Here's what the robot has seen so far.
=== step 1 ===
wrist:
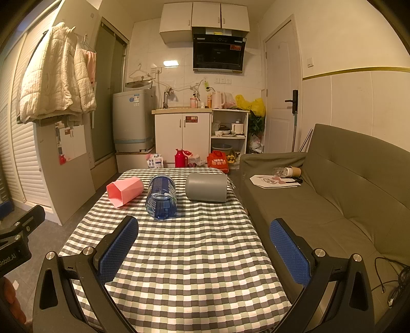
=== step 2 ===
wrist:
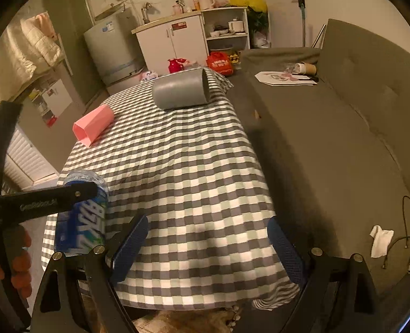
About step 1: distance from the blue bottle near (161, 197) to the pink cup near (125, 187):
0.12 m
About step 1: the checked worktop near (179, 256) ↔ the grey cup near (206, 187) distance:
0.18 m
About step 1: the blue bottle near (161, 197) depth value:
0.32 m
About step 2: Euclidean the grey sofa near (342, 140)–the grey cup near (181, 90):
0.57 m
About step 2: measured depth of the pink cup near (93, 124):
0.29 m
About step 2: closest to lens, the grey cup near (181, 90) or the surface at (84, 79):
The grey cup near (181, 90)
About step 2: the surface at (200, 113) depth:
0.29 m
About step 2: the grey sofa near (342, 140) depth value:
0.44 m
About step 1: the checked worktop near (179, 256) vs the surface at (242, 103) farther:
The surface at (242, 103)
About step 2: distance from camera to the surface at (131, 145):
0.27 m
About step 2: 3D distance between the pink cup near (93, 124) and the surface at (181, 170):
0.24 m
